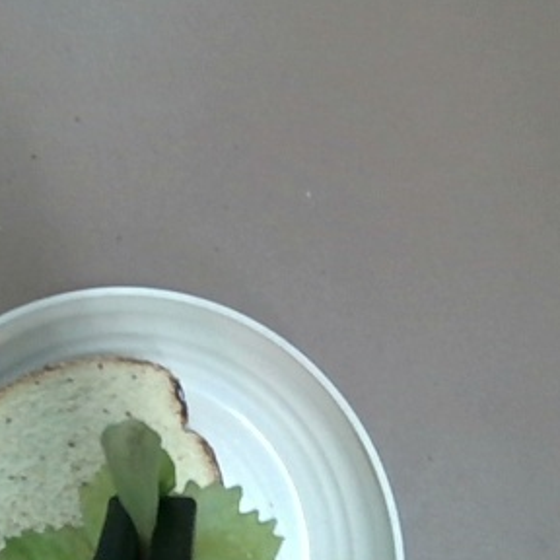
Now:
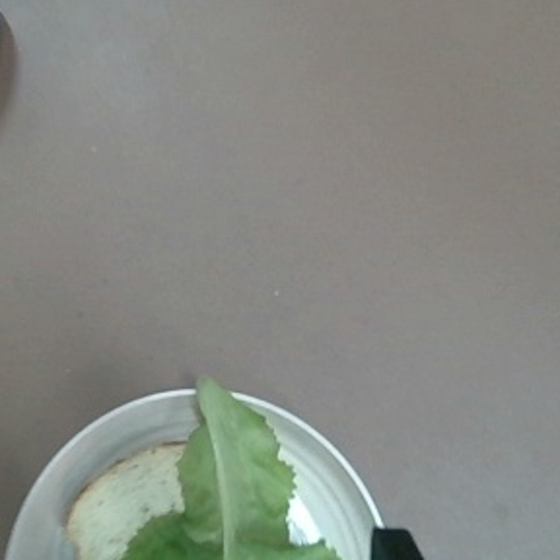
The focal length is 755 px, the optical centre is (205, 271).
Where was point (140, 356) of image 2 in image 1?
[105, 232]
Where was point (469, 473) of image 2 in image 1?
[511, 485]
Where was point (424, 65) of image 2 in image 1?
out of view
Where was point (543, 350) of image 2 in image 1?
out of view
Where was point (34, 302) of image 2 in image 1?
out of view
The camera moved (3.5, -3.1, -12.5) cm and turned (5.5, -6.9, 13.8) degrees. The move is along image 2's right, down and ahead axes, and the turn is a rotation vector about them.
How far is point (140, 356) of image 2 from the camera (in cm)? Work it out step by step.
In image 1: (105, 232)
Lens distortion: small
With the camera's turn undone = (105, 232) rotated by (-5.5, 6.9, -13.8) degrees = (198, 318)
Disparity in x = 198 − 140 = 58 px
Pixels from centre = 198 − 205 = -7 px
Depth = (focal length × move right − pixels from centre × move ahead) / disparity = (755 × 3.5 − (-7) × (-12.5)) / 58 = (2642.5 − 87.5) / 58 = 2555 / 58 = 44.1 cm
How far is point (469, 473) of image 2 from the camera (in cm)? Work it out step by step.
In image 1: (511, 485)
Lens distortion: small
With the camera's turn undone = (511, 485) rotated by (-5.5, 6.9, -13.8) degrees = (690, 482)
Disparity in x = 690 − 469 = 221 px
Pixels from centre = 690 − 205 = 485 px
Depth = (focal length × move right − pixels from centre × move ahead) / disparity = (755 × 3.5 − 485 × (-12.5)) / 221 = (2642.5 − (-6062.5)) / 221 = 8705 / 221 = 39.4 cm
